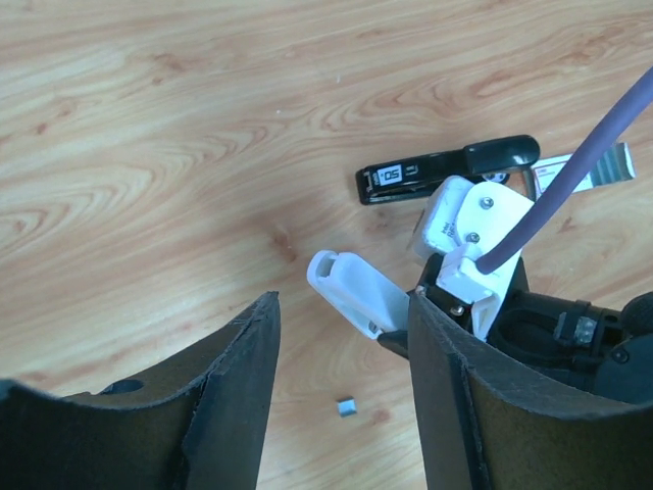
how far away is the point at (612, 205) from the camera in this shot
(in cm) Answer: About 44.4 cm.
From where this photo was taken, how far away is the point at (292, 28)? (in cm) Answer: About 40.1 cm.
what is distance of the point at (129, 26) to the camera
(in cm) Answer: About 37.5 cm.
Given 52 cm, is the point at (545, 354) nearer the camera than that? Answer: Yes.
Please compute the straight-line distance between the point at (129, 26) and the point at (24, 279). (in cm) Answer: About 22.1 cm.
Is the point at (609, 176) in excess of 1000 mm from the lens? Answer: No.
